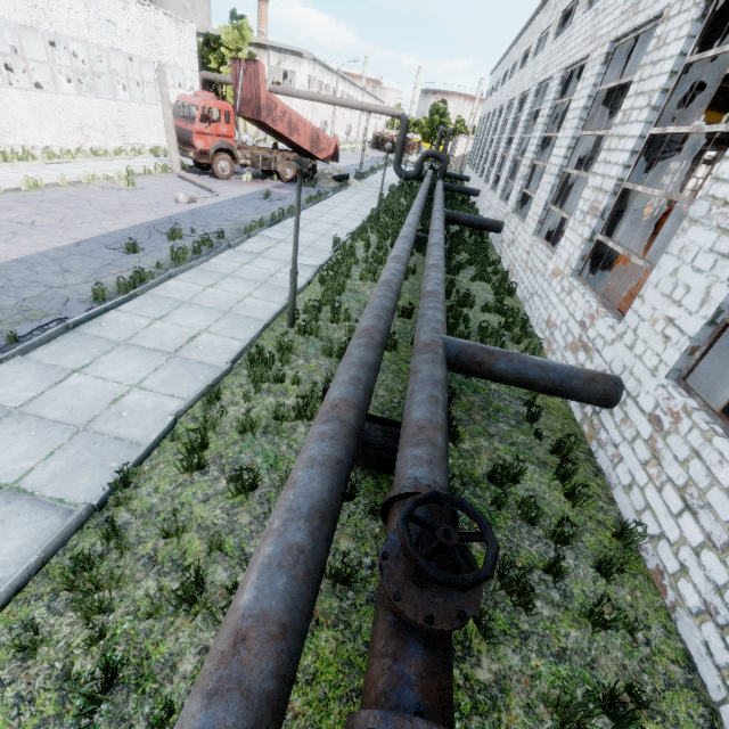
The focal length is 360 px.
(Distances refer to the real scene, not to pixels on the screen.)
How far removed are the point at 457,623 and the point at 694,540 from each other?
3.57 m

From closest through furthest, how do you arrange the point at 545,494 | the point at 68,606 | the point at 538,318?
1. the point at 68,606
2. the point at 545,494
3. the point at 538,318

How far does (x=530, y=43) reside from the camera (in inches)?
863

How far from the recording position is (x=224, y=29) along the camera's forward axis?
31141 mm

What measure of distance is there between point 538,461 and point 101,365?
7359 mm

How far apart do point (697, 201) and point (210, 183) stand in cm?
2078

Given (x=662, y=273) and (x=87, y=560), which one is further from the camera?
(x=662, y=273)

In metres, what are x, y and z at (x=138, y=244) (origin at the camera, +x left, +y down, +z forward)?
(6.69, -3.56, 10.79)

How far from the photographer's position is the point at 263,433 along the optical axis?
17.8 ft

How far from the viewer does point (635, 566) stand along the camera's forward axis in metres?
4.59

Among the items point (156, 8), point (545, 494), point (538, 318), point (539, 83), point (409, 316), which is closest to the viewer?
point (545, 494)

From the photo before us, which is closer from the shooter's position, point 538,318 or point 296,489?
point 296,489

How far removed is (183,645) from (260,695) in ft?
5.31

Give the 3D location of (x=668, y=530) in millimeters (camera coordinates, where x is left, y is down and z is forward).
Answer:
(-3696, 2018, 4438)

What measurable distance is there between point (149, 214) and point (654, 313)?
50.2 feet

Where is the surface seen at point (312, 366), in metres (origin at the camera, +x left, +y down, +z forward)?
(1.00, 0.03, 7.07)

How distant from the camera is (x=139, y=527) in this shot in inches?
157

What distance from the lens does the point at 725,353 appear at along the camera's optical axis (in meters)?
5.36

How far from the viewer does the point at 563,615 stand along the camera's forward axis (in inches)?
155

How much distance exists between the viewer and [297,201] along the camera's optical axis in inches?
265

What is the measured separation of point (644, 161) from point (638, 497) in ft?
23.9

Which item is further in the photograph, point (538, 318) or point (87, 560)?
point (538, 318)

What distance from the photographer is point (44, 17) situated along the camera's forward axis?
1730 cm
